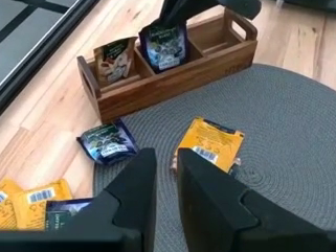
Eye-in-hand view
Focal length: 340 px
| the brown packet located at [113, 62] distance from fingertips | 0.362 meters |
